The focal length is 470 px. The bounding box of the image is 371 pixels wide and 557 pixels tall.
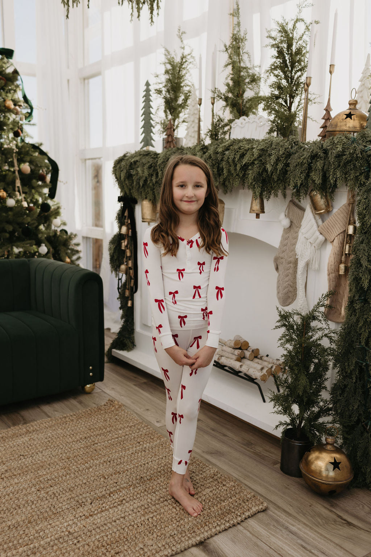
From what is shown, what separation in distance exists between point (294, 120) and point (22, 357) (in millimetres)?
1883

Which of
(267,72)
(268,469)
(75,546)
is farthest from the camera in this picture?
(267,72)

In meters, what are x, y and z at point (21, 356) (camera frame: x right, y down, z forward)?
(-0.90, 0.42, 2.56)

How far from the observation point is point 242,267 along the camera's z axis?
2.91 meters

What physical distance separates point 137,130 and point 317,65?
1.71 meters

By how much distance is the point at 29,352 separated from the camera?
8.49 feet

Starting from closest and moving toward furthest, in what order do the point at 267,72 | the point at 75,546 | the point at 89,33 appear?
1. the point at 75,546
2. the point at 267,72
3. the point at 89,33

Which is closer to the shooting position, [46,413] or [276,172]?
[276,172]

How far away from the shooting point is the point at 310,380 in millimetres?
2006

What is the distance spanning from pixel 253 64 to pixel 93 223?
259 centimetres

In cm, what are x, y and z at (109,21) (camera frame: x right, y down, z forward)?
(-64, -219, 400)

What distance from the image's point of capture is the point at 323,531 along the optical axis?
169 cm

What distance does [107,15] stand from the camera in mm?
4016

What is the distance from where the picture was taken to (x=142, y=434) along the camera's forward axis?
92.3 inches

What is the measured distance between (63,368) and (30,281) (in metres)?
0.78

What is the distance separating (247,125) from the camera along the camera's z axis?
7.95 feet

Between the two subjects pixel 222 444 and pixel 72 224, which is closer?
pixel 222 444

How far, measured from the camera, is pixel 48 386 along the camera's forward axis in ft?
8.80

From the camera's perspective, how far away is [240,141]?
2311 millimetres

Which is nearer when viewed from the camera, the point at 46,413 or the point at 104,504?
the point at 104,504

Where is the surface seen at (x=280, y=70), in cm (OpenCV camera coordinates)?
(47, -102, 230)

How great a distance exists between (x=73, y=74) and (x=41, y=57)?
1.13ft

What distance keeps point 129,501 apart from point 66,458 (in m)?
0.45
